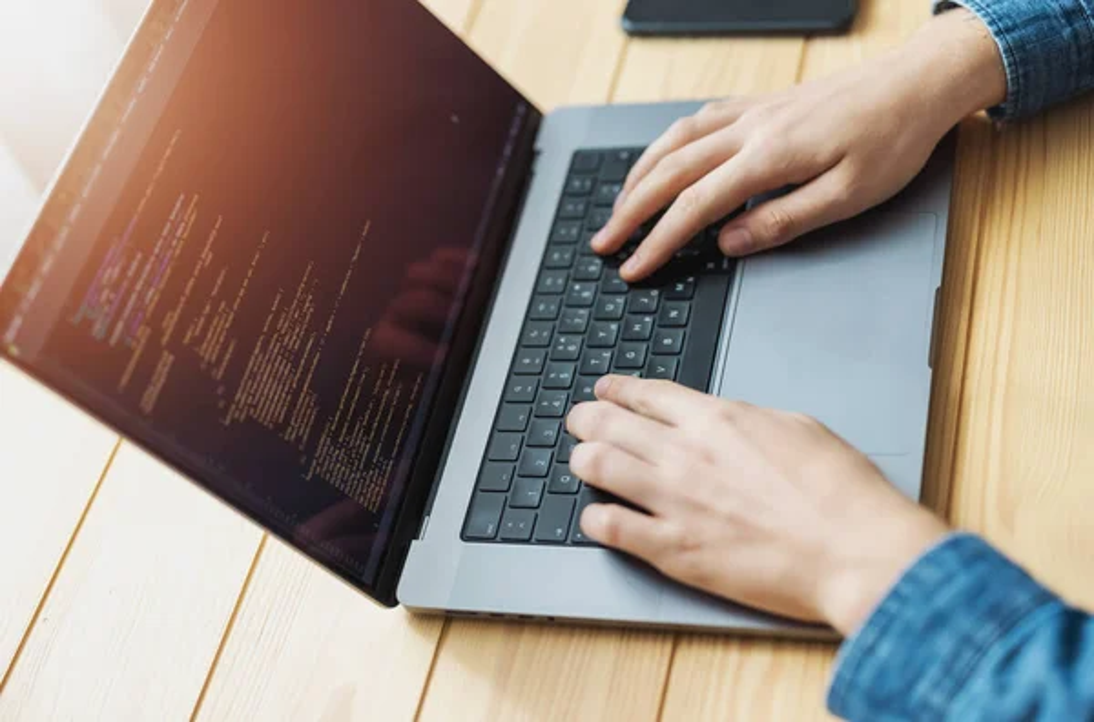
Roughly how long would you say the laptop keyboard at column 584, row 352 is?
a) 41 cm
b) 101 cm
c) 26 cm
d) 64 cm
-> c)
